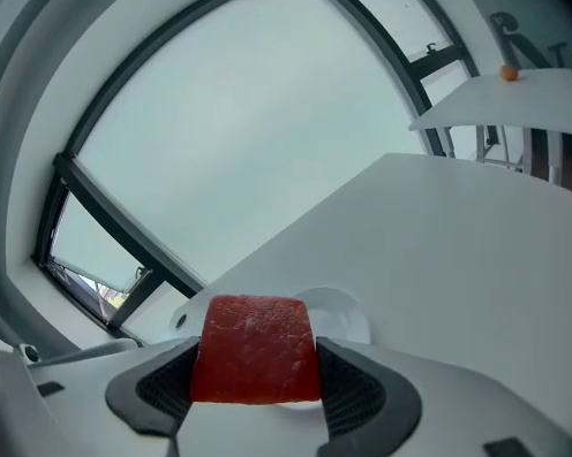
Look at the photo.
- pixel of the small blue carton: Can't see any small blue carton.
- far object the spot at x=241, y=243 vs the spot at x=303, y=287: The spot at x=241, y=243.
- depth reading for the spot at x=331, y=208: 422 millimetres.
